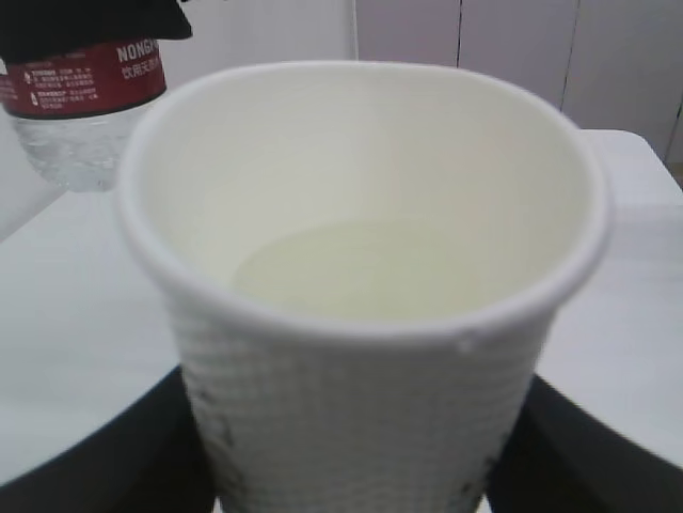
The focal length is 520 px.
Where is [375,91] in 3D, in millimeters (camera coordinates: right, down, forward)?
(8, -35, 124)

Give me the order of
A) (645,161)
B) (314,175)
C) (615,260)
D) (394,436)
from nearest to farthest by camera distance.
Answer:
(394,436) → (314,175) → (615,260) → (645,161)

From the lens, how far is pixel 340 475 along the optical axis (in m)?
0.078

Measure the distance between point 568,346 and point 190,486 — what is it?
285 mm

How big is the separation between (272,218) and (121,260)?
0.355 meters

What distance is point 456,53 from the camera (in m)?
1.929

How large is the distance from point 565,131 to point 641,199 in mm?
428

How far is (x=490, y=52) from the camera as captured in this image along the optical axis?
1.891 m

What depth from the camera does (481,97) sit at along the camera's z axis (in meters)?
0.114

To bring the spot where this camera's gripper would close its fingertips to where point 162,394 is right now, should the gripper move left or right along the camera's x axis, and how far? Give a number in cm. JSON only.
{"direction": "left", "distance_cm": 3.3}

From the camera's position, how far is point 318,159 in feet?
0.426

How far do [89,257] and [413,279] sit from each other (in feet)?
1.279

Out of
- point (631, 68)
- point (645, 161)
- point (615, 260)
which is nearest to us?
point (615, 260)

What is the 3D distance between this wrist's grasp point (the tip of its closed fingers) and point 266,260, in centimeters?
3.7

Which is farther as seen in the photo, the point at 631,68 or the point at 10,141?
the point at 631,68

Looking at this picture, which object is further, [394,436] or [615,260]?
[615,260]

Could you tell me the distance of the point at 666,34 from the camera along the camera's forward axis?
1682mm

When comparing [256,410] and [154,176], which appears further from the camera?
[154,176]

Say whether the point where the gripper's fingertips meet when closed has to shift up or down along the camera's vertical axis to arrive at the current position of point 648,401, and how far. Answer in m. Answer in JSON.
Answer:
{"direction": "down", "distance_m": 0.056}

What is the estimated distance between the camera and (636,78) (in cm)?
177.4

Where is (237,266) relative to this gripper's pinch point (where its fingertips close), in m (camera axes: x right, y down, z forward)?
(-0.028, -0.025, 0.008)

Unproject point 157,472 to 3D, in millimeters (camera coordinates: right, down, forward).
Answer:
(-27, 34, 77)

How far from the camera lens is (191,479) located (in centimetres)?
9.3

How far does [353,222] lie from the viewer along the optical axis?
13.8 centimetres

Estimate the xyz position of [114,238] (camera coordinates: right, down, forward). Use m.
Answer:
(-0.204, 0.000, 0.475)

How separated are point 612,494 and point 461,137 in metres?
0.078

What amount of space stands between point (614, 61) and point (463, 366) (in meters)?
2.018
